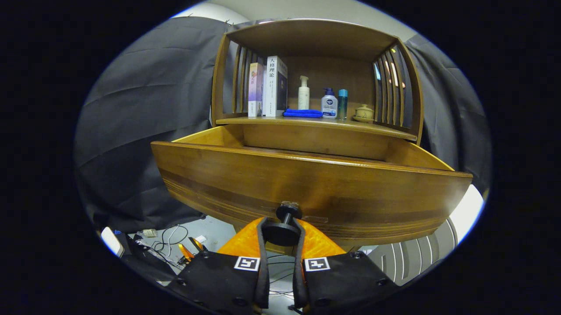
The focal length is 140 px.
Operator: i need the depth for the slim blue bottle near (342, 104)
[A] 47 cm
[B] 22 cm
[C] 10 cm
Robot: [A]
Operator: I'd like the distance from the camera to the folded blue cloth near (303, 113).
[A] 5 cm
[B] 22 cm
[C] 11 cm
[D] 46 cm
Robot: [D]
Operator: What distance is the white pump bottle near (303, 93) from the camera at?
[A] 48 cm
[B] 76 cm
Robot: [A]
Operator: I'd like the distance from the camera to the small lidded cup near (363, 113).
[A] 80 cm
[B] 26 cm
[C] 45 cm
[D] 15 cm
Robot: [C]
Operator: What is the distance between the camera and the drawer knob near (282, 231)?
[A] 6 cm
[B] 12 cm
[C] 3 cm
[D] 22 cm
Robot: [B]
Operator: Between the point at (209, 166) and the drawer knob near (282, 231), how far is it?
[A] 12 cm
[B] 8 cm
Robot: [A]
